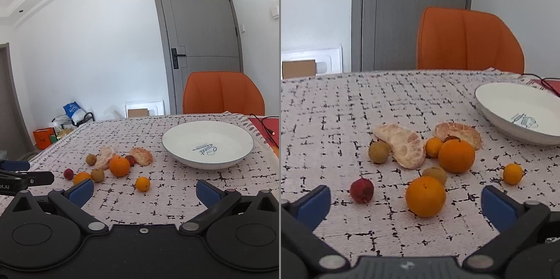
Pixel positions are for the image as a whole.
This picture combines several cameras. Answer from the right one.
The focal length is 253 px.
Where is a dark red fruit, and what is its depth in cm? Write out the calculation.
Position in the image: (361, 190)
Edge pixels: (357, 203), (366, 178)
Size in the image = sqrt((366 - 357)^2 + (203 - 178)^2) = 27 px
True size: about 2.6 cm
Distance = focal length * true size / size in the image = 253 * 2.6 / 27 = 24.4 cm
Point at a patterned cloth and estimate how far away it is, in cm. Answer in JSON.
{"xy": [307, 122], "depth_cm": 36.8}
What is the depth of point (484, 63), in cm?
95.4
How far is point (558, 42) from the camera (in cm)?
102.2
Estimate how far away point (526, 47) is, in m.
1.261
